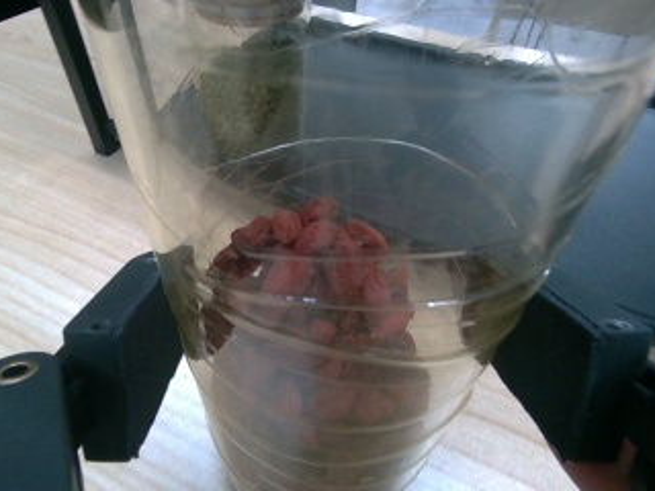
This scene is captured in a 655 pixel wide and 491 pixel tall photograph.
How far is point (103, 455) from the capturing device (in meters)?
0.070

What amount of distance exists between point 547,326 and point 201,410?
0.382ft

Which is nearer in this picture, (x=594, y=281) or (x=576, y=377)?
(x=576, y=377)

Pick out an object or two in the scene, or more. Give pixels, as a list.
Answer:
- clear glass jar (342, 297)

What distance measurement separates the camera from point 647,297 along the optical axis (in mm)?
188

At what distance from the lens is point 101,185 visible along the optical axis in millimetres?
226

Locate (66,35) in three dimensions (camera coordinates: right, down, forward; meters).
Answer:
(-0.120, -0.097, 0.195)

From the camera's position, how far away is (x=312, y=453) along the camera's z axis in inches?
3.11

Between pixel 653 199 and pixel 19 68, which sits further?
pixel 19 68

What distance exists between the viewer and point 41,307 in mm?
172

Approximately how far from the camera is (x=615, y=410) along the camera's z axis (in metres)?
0.073

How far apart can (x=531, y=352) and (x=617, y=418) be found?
1.6cm

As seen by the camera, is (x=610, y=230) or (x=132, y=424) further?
(x=610, y=230)

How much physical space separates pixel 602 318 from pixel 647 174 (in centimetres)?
21.7

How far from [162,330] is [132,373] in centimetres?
1.4

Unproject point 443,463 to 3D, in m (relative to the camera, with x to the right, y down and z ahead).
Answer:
(0.037, 0.071, 0.147)

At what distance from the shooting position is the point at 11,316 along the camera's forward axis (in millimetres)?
169

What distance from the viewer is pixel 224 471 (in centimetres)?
13.8
